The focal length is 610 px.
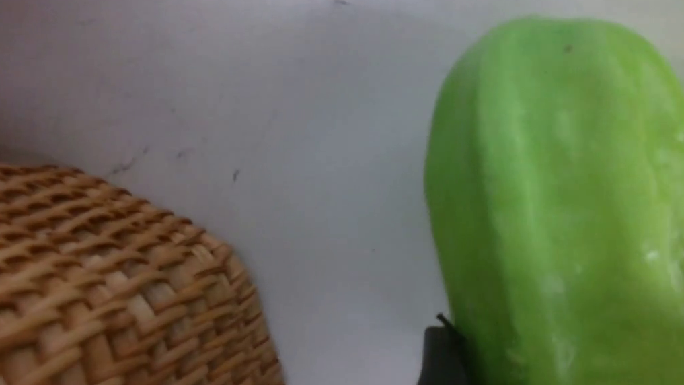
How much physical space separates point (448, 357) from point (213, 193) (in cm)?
8.8

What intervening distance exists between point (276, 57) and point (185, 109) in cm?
2.9

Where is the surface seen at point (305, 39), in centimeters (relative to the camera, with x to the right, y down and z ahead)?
(-0.9, -4.0, 16.1)

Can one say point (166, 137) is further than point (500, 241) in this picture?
Yes

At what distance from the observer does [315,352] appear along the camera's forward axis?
15.5 centimetres

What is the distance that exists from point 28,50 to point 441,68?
0.121 meters

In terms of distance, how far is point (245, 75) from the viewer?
0.165m

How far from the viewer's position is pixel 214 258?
0.487 ft

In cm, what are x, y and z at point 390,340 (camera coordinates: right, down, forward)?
(1.2, 3.7, 15.0)

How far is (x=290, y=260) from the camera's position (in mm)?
159

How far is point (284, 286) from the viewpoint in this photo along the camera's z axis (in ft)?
0.521

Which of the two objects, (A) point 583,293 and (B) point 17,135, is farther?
(B) point 17,135

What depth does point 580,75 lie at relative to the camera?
105 mm

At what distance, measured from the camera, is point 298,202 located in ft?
0.522

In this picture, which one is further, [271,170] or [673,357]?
[271,170]

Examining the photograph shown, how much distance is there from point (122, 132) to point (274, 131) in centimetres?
4.5

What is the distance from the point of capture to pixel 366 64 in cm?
15.6

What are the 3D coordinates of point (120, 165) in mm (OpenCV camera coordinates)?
(-62, -7, 174)

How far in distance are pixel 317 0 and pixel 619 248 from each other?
102 mm

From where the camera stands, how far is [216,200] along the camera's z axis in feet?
0.543

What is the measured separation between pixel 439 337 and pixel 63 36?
0.141 meters
